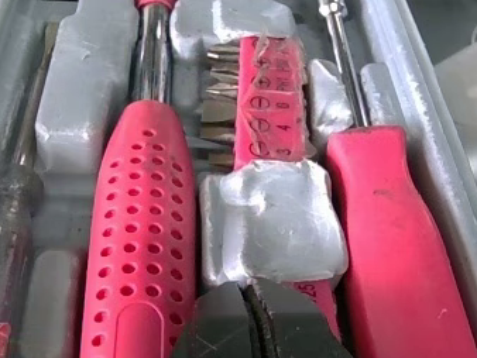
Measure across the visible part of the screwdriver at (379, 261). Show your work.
Real span ≈ 2.1 cm
Edge pixels: (346, 272), (442, 241)
Span in pixels = sqrt((442 - 346)^2 + (272 - 241)^2) = 101 px
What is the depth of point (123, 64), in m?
0.145
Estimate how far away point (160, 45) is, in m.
0.153
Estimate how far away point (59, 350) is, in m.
0.104
